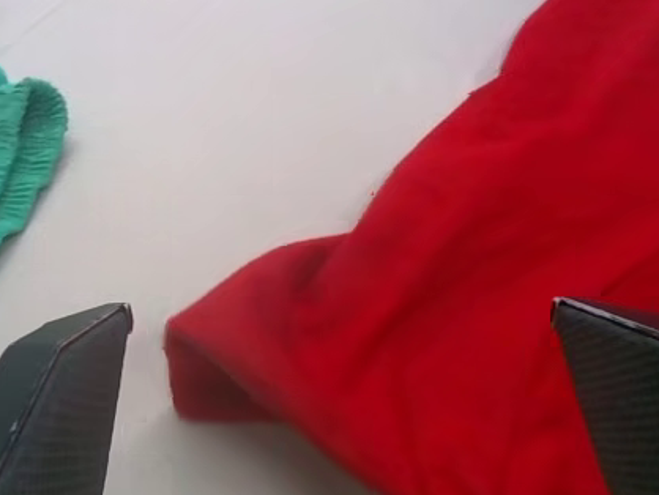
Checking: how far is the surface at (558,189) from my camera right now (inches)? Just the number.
7.2
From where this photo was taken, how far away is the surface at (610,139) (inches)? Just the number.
8.0
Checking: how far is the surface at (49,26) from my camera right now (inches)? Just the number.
11.2
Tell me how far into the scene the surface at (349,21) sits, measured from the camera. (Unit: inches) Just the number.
10.8
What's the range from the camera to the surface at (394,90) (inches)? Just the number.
9.5
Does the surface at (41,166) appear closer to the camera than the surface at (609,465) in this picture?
nope
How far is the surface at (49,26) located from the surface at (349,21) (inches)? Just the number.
5.6
